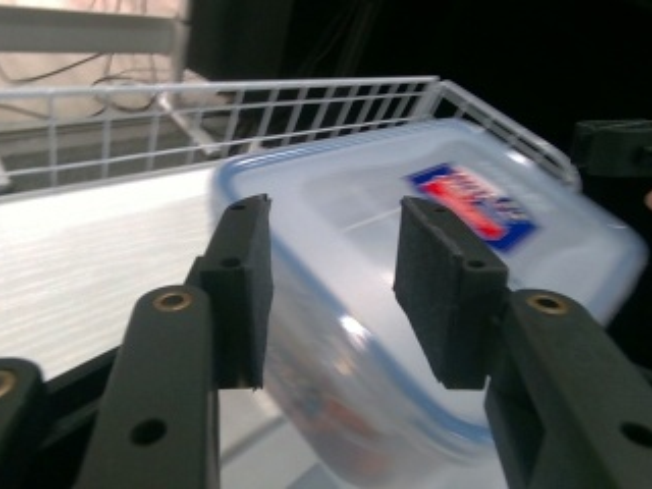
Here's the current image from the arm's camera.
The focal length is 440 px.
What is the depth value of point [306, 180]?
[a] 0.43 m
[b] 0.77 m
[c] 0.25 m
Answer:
c
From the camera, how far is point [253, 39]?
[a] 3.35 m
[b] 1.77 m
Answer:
b
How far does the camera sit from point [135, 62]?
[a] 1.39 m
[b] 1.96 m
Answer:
b
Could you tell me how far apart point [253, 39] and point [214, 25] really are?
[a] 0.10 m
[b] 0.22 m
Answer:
b
